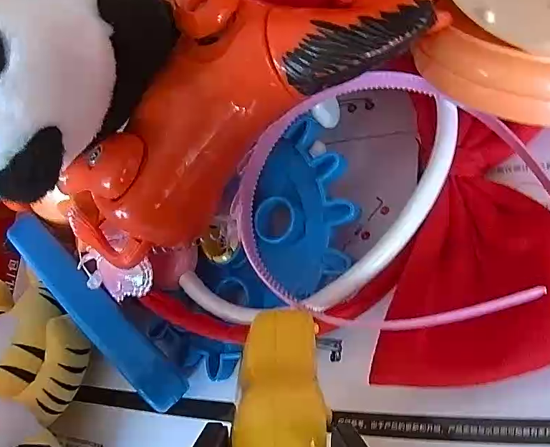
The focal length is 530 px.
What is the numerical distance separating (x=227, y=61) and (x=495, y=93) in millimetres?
95

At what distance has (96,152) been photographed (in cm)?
18.8

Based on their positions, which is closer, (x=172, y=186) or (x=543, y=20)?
(x=543, y=20)

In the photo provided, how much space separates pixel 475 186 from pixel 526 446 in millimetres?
99

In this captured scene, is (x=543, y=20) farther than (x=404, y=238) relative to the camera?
No

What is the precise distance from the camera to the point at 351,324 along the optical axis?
191 millimetres

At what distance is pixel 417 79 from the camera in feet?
0.674

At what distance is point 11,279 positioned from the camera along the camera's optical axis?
1.148 ft

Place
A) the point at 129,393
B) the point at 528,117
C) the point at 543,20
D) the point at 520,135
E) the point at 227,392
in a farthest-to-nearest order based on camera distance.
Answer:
the point at 129,393
the point at 227,392
the point at 520,135
the point at 528,117
the point at 543,20

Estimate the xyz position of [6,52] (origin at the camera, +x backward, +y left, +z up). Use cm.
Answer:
(-13.5, 7.6, 5.2)

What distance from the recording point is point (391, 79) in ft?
0.696

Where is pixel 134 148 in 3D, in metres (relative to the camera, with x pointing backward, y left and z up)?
(-0.187, 0.050, 0.028)

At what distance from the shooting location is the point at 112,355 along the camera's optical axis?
0.736 feet

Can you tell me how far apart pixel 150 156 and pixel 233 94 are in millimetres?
37

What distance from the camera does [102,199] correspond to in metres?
0.193

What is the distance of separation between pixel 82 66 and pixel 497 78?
13.7 cm

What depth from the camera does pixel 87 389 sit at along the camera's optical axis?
10.83 inches

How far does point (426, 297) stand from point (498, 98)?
76 mm

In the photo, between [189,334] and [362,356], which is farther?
[189,334]

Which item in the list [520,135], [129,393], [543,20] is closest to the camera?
[543,20]

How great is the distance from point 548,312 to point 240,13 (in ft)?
0.492

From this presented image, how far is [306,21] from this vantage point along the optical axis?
7.01 inches

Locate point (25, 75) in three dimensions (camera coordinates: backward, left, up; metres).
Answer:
(-0.138, 0.071, 0.045)
